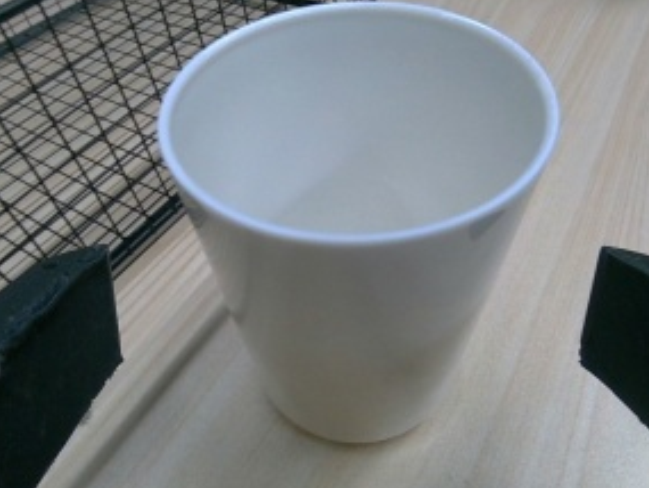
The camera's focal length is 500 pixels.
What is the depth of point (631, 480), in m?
0.14
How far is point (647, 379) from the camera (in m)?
0.08
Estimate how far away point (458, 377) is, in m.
0.16
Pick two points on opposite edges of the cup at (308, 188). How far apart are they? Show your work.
Real size ≈ 6.7 cm
Opposite edges: (161, 121), (494, 273)
Size in the image = √((494 − 161)² + (273 − 121)²) = 366 px
